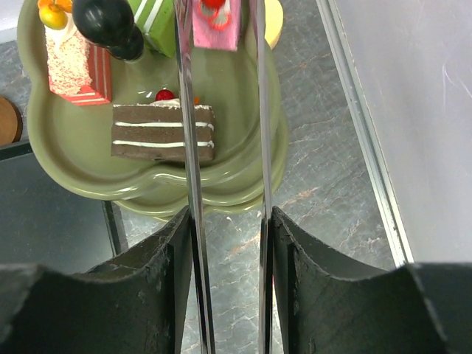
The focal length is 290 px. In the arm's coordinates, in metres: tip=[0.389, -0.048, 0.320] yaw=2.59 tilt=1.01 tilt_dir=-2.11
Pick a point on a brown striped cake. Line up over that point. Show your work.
Brown striped cake: pixel (146, 130)
Spot straight below the gripper: (235, 213)
Error right in the image ≈ -0.054 m
Error up in the image ≈ 0.051 m
Image right, in the arm's axes = (cos(yaw), sin(yaw)) = (cos(2.59), sin(2.59)) = (-0.852, 0.524)
Image up, in the arm's axes = (-sin(yaw), cos(yaw)) = (-0.524, -0.852)
Move = error right × image right + error up × image up = -0.054 × (-0.852, 0.524) + 0.051 × (-0.524, -0.852) = (0.019, -0.072) m
Target = tip + move = (0.389, -0.048) + (0.019, -0.072) = (0.408, -0.120) m
Length of the move = √(0.019² + (-0.072)²) = 0.074 m
Lined up before the move (within 0.02 m)? 0.074 ≥ 0.02, so no
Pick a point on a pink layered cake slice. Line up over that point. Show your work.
Pink layered cake slice: pixel (77, 63)
Spot straight below the gripper: (235, 213)
Error right in the image ≈ -0.096 m
Error up in the image ≈ 0.093 m
Image right, in the arm's axes = (cos(yaw), sin(yaw)) = (cos(2.59), sin(2.59)) = (-0.852, 0.524)
Image up, in the arm's axes = (-sin(yaw), cos(yaw)) = (-0.524, -0.852)
Move = error right × image right + error up × image up = -0.096 × (-0.852, 0.524) + 0.093 × (-0.524, -0.852) = (0.033, -0.130) m
Target = tip + move = (0.389, -0.048) + (0.033, -0.130) = (0.422, -0.178) m
Length of the move = √(0.033² + (-0.130)²) = 0.134 m
Lined up before the move (within 0.02 m)? 0.134 ≥ 0.02, so no
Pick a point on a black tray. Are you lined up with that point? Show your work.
Black tray: pixel (57, 228)
Spot straight below the gripper: (235, 213)
Error right in the image ≈ -0.281 m
Error up in the image ≈ -0.024 m
Image right, in the arm's axes = (cos(yaw), sin(yaw)) = (cos(2.59), sin(2.59)) = (-0.852, 0.524)
Image up, in the arm's axes = (-sin(yaw), cos(yaw)) = (-0.524, -0.852)
Move = error right × image right + error up × image up = -0.281 × (-0.852, 0.524) + (-0.024) × (-0.524, -0.852) = (0.252, -0.127) m
Target = tip + move = (0.389, -0.048) + (0.252, -0.127) = (0.641, -0.175) m
Length of the move = √(0.252² + (-0.127)²) = 0.282 m
Lined up (within 0.02 m)? 0.282 ≥ 0.02, so no
